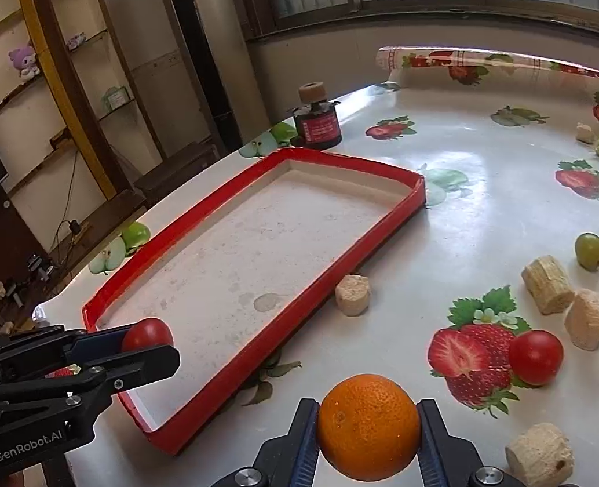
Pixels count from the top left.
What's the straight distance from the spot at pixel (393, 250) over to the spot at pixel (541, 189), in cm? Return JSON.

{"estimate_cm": 17.3}

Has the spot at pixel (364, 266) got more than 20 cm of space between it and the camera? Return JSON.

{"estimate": true}

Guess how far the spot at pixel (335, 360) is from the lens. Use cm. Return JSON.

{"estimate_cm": 21.8}

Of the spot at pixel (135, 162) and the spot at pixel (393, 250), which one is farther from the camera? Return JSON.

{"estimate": "spot at pixel (135, 162)"}

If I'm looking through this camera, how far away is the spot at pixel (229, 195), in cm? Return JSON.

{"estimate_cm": 40.8}

